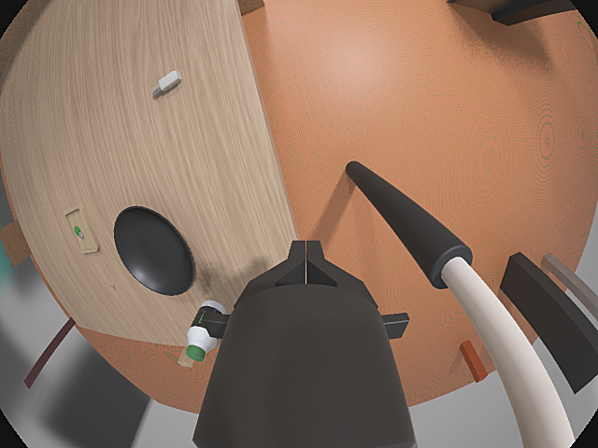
quick q: the bottle seen at column 199, row 332 under 500 mm from the cam?
Yep.
Could you estimate how far the bowl seen at column 153, row 251 is from the camera? A rough figure will do. Answer in a sentence.
From where the picture was taken, the bowl seen at column 153, row 251 is about 314 mm away.
Taking depth into account, what's the distance between the surface at column 367, row 67 and the plug seen at column 166, row 82? A rough figure will do. Answer in a sentence.
The distance separating the surface at column 367, row 67 and the plug seen at column 166, row 82 is roughly 999 mm.
Estimate how far from the lens the surface at column 300, row 137 is. A rough figure will do. Answer in a sentence.
The surface at column 300, row 137 has a depth from the camera of 1006 mm.
Report the depth value at the tray seen at column 85, row 228. A rough figure will do. Answer in a sentence.
The scene depth at the tray seen at column 85, row 228 is 304 mm.
Tell me the distance between the camera and the plug seen at column 166, row 82. A rough figure will do. Answer in a sentence.
The plug seen at column 166, row 82 appears at a camera distance of 200 mm.
